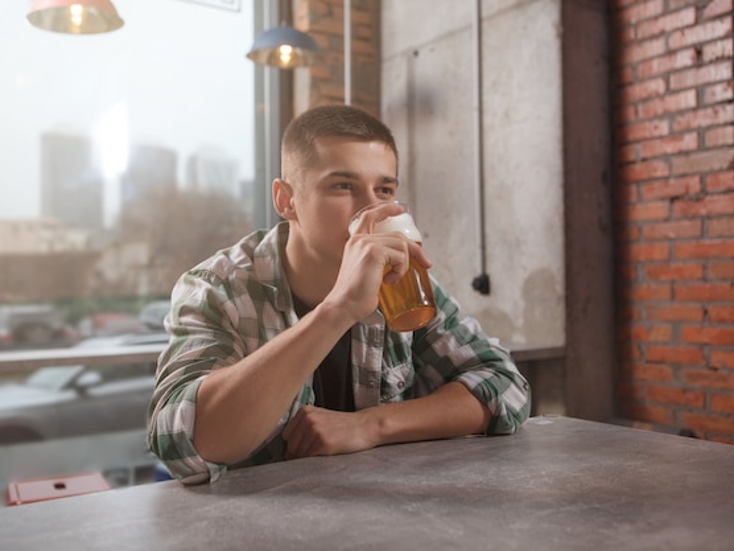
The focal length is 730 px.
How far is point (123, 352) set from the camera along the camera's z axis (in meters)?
2.69

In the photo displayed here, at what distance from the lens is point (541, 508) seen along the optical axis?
0.87 metres

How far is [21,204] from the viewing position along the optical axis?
126 inches

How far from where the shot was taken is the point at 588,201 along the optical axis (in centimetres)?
288

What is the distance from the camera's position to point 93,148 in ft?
10.9

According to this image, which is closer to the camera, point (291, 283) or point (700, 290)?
point (291, 283)

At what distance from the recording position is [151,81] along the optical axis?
3.43 meters

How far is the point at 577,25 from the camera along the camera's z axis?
2.86 m

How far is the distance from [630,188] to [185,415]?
224 cm

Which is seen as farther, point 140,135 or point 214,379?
point 140,135

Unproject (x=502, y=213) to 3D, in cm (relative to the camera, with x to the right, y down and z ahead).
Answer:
(57, -26, 309)

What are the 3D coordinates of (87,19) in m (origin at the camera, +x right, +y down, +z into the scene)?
(-1.02, -0.94, 2.67)

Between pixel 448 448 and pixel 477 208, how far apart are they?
6.69ft

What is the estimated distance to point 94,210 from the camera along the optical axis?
132 inches

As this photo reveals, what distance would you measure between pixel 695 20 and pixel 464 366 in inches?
70.8

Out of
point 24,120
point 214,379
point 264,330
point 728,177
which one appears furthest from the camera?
point 24,120

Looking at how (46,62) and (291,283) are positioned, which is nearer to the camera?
(291,283)

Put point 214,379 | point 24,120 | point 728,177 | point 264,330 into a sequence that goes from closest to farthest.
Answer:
point 214,379 → point 264,330 → point 728,177 → point 24,120

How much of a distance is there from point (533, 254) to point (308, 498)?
219 cm

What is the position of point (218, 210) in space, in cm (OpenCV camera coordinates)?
(-74, -32, 362)

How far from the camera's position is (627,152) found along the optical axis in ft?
9.43

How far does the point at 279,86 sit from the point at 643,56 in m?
1.79

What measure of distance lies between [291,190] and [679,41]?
180 centimetres
